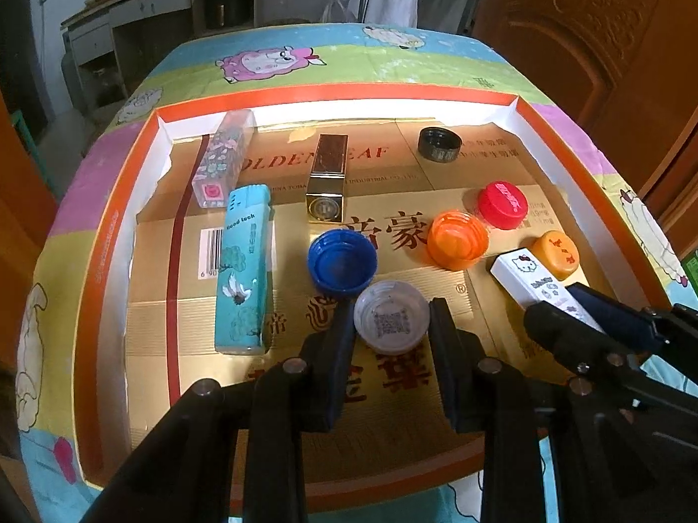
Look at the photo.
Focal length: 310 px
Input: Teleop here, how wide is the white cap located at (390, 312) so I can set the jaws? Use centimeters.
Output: Looks like 3.1 centimeters.
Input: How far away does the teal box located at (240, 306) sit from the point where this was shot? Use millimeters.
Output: I'd say 110 millimeters.
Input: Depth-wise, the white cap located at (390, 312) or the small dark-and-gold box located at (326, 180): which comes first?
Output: The white cap sits closer.
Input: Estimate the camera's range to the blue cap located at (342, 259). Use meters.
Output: 0.137 meters.
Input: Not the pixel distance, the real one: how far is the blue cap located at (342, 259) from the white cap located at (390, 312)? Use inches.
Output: approx 1.3 inches
